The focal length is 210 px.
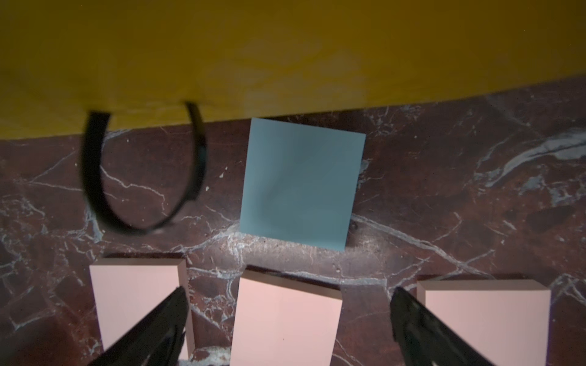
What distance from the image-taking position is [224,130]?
154 millimetres

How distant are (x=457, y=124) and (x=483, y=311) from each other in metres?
0.121

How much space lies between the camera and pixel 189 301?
174 millimetres

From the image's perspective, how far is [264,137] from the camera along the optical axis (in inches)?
5.62

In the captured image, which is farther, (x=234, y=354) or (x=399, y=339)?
(x=234, y=354)

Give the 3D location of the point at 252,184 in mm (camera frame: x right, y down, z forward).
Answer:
(-25, 3, 146)

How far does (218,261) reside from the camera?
167 millimetres

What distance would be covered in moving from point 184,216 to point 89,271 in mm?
104

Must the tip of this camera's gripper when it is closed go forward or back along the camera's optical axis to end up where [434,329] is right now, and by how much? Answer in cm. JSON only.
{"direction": "back", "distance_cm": 2.6}

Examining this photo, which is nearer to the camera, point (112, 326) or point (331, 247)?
point (331, 247)

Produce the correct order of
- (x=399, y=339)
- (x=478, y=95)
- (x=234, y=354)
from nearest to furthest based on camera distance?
(x=399, y=339) < (x=478, y=95) < (x=234, y=354)

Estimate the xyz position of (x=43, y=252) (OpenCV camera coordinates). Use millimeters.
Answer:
(-217, 60, 183)

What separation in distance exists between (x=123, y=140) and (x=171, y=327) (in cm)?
14.3

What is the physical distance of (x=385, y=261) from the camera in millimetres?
153

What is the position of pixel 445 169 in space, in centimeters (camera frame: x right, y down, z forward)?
(10.8, -0.7, 14.1)

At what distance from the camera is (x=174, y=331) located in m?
0.084

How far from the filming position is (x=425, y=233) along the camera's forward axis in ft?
0.485

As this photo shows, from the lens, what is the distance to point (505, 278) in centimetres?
14.7

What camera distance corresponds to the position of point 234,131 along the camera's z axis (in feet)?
0.504

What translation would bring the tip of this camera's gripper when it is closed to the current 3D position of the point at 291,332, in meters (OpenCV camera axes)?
(0.002, 0.058, 0.061)

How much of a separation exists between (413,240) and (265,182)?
114mm

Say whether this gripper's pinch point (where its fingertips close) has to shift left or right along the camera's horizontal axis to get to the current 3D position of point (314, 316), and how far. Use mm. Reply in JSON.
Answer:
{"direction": "right", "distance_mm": 19}

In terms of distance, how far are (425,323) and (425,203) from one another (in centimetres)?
9.3

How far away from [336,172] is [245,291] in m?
0.108

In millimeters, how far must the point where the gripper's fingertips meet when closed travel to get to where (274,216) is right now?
59

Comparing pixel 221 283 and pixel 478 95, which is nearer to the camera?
pixel 478 95

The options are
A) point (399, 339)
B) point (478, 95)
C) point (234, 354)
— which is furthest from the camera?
point (234, 354)
